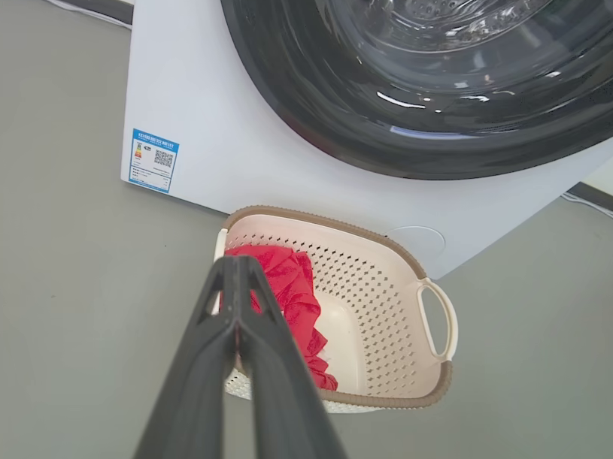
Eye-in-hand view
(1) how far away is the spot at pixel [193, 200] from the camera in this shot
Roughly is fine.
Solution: Estimated at 59 centimetres.
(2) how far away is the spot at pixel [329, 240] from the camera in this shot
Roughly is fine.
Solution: Estimated at 56 centimetres.
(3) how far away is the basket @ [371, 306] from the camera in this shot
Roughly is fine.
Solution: Estimated at 60 centimetres.
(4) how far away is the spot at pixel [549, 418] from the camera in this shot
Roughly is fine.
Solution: Estimated at 69 centimetres.
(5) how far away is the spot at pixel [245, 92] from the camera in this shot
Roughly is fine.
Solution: Estimated at 43 centimetres.
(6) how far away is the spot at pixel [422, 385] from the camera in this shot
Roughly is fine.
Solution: Estimated at 47 centimetres.
